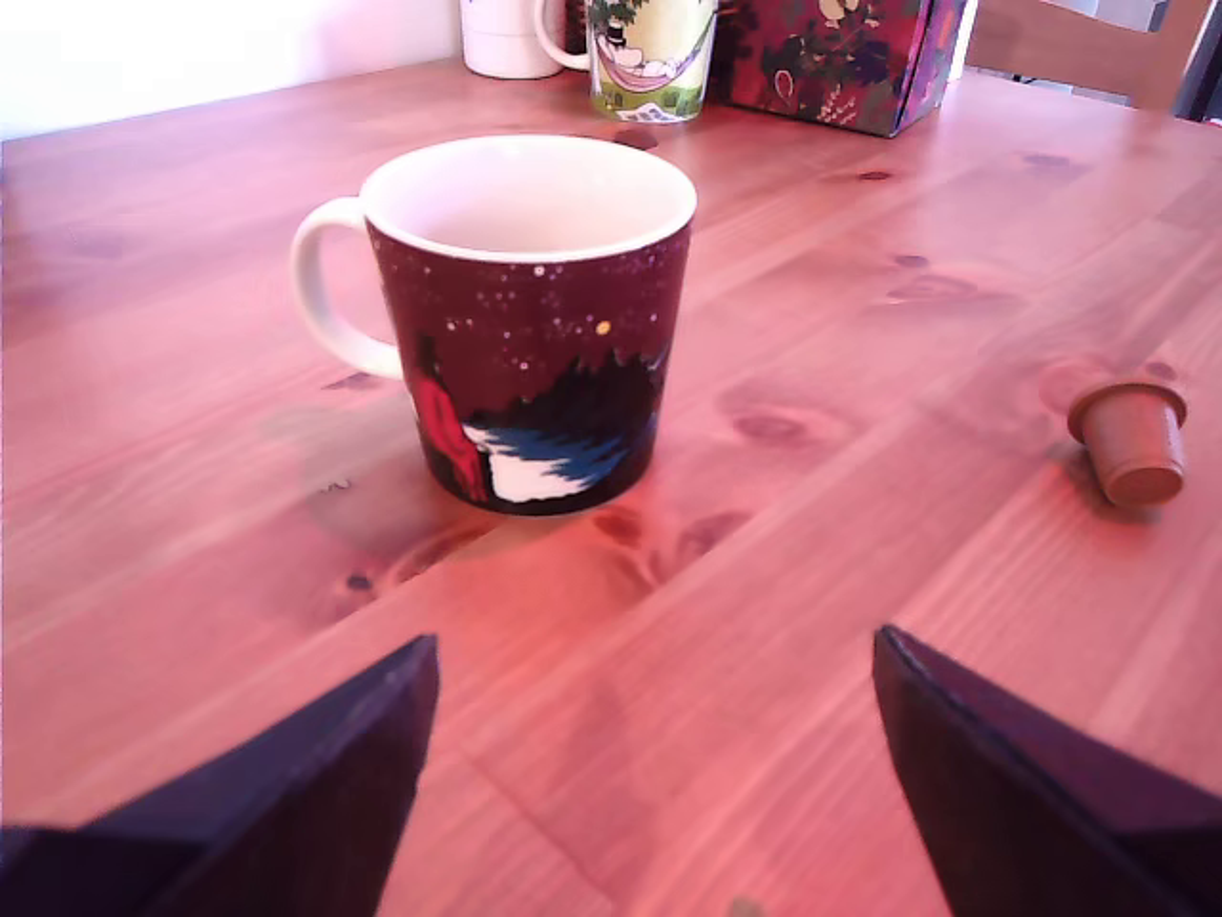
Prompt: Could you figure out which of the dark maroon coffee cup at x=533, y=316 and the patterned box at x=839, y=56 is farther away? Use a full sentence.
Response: Ranking the dark maroon coffee cup at x=533, y=316 and the patterned box at x=839, y=56 by depth, the farther comes out as the patterned box.

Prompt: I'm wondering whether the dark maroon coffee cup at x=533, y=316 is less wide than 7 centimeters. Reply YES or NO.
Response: NO

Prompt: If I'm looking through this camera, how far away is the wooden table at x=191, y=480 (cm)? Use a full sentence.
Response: In camera coordinates, the wooden table at x=191, y=480 has a depth of 24.4 centimeters.

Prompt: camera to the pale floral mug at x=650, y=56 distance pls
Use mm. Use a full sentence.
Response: The distance between the lens and the pale floral mug at x=650, y=56 is 489 millimeters.

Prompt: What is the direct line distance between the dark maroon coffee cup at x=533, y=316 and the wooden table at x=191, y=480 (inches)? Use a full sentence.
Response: The distance from the dark maroon coffee cup at x=533, y=316 to the wooden table at x=191, y=480 is 4.8 inches.

